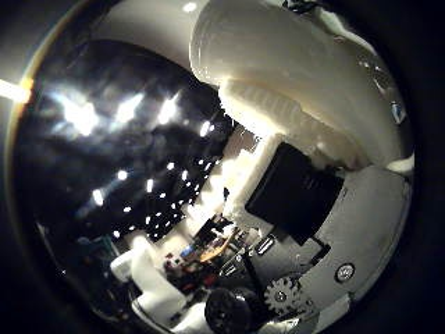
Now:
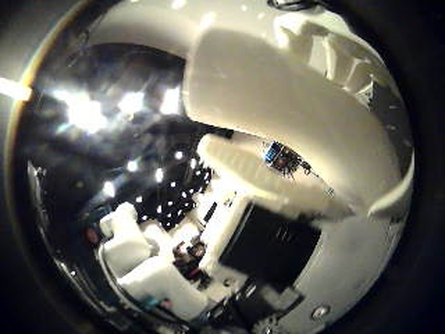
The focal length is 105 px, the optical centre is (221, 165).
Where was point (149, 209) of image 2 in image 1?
[137, 219]
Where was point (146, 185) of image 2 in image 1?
[135, 195]
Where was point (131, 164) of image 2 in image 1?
[121, 174]
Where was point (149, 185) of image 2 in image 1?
[138, 196]
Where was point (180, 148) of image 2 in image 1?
[171, 159]
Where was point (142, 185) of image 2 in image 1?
[131, 195]
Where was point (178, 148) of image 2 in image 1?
[170, 159]
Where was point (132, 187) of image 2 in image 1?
[120, 197]
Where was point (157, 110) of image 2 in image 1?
[152, 119]
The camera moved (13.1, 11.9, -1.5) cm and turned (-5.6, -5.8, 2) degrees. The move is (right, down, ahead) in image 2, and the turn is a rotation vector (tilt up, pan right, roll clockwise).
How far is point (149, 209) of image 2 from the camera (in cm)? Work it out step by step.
In image 1: (137, 219)
Lens distortion: too large to triangulate
Depth ≈ 490.9 cm
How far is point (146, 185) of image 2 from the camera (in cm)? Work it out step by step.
In image 1: (135, 195)
Lens distortion: too large to triangulate
Depth ≈ 408.2 cm
